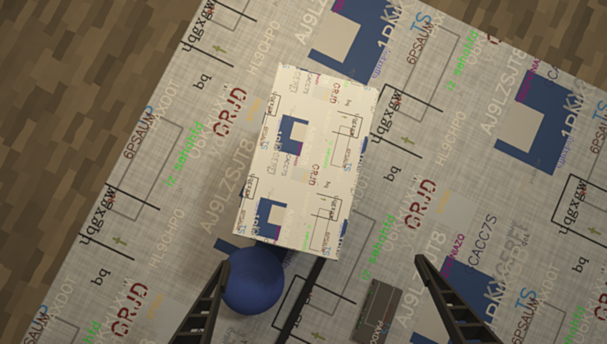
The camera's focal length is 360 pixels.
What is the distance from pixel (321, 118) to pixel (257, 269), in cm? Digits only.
17
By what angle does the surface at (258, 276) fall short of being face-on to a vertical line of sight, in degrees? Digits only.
24
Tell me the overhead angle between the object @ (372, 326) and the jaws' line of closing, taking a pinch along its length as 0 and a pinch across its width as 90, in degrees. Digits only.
67
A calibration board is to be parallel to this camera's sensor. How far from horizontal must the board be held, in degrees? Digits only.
5
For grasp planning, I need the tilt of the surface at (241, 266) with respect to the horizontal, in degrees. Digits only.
36
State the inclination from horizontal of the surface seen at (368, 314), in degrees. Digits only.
0
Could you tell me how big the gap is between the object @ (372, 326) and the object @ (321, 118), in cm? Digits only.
8
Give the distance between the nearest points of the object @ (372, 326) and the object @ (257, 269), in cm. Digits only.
9
